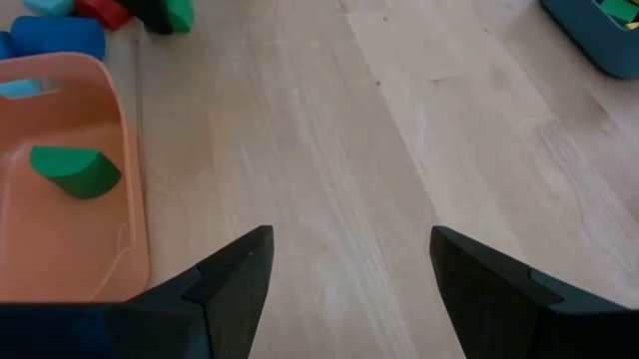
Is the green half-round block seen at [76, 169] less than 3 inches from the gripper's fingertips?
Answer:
Nope.
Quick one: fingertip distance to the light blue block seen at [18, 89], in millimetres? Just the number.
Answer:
224
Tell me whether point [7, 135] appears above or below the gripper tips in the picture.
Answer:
Above.
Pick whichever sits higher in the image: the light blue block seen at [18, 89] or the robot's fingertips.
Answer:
The light blue block seen at [18, 89].
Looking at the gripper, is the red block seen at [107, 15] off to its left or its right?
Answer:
left
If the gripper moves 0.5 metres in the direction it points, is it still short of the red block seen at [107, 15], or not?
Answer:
Nope.
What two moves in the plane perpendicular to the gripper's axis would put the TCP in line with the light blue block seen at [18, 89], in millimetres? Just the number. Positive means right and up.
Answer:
(-194, 39)
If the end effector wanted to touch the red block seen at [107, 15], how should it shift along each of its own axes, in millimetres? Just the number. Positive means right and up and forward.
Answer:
(-194, 91, 207)
